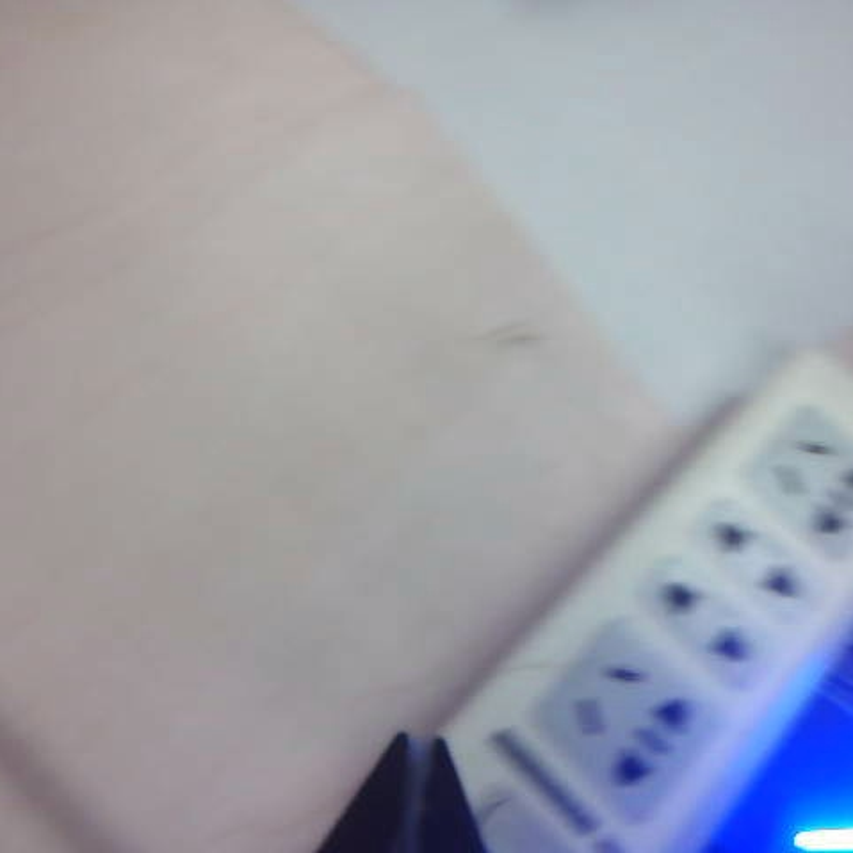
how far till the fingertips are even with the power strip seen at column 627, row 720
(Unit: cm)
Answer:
7
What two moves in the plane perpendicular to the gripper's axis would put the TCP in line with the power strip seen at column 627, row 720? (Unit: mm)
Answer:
40 to the right, 76 down
